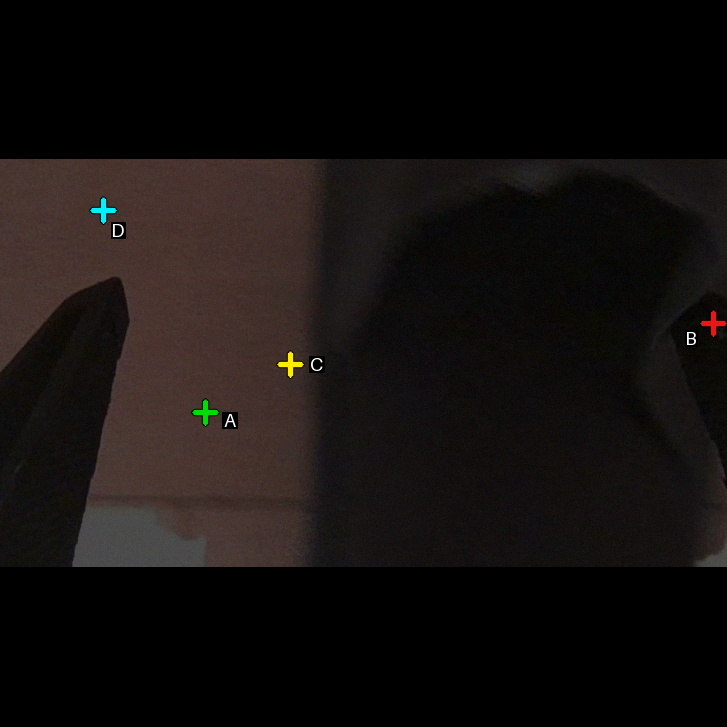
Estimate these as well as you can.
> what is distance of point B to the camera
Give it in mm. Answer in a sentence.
It's roughly 113 millimetres from the lens.
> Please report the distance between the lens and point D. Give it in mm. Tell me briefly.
Estimated at 202 millimetres.
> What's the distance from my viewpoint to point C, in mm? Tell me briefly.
Somewhere near 188 millimetres.
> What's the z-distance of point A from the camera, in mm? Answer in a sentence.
The camera is 187 millimetres from point A.
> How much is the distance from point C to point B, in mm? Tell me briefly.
Just about 107 millimetres.
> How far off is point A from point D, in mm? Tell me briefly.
Roughly 68 millimetres.
